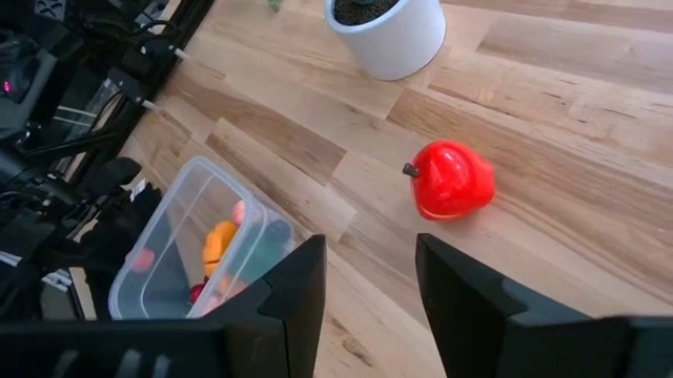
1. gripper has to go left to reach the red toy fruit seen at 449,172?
No.
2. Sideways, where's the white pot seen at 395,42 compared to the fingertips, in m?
Right by 0.036 metres.
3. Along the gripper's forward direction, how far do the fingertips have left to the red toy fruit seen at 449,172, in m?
0.126 metres.
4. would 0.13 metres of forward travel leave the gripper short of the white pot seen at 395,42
Yes.
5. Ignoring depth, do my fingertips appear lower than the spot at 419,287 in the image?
No.
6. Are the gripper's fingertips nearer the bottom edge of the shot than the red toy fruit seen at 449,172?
Yes.
